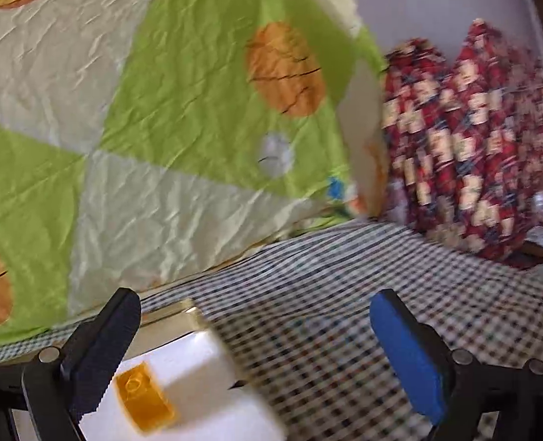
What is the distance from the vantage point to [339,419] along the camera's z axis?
0.176 m

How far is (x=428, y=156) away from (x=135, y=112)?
529 mm

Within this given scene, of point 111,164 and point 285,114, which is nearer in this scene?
point 111,164

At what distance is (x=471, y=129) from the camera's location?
1.753 ft

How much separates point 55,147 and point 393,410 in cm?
41.9

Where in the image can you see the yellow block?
[144,403]

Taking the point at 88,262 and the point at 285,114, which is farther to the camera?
the point at 285,114

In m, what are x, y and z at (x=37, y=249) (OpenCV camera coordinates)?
(-0.281, 0.039, 0.289)

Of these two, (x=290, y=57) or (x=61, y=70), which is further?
(x=290, y=57)

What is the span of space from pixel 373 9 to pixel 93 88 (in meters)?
0.583

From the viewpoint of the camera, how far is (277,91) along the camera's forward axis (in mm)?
429

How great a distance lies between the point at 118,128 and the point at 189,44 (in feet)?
0.494

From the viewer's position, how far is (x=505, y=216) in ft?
1.714

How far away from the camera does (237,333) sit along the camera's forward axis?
11.60 inches

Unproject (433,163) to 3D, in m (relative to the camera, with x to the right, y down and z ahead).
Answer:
(0.327, -0.110, 0.546)

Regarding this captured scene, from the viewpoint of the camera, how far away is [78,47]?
275 mm

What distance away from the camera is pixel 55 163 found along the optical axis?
289 mm

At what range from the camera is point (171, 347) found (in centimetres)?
27.6
